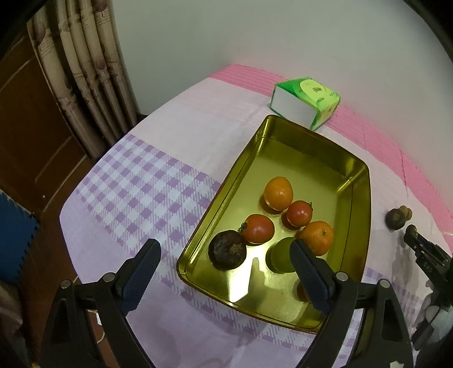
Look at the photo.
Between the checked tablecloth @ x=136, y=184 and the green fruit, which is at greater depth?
The checked tablecloth.

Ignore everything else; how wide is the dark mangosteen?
About 0.039 meters.

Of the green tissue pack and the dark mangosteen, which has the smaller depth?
The dark mangosteen.

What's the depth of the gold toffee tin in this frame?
About 0.179 meters.

